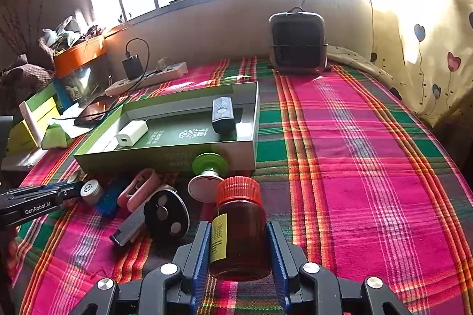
1. If a cord tied at the lens exactly reached the brown bottle @ column 239, row 255, would it be too short for the white charger?
yes
2. Suppose I flip the picture like a mirror. Where does the brown bottle @ column 239, row 255 land relative to the white charger: right or left?
left
3. Does moving the white charger rightward, as the camera sees it, eat into the gap between it and the brown bottle @ column 239, row 255?
yes
4. Ranking the objects by how close they appear to the image's bottom edge, closest first, does the white charger rank above the brown bottle @ column 239, row 255?
no
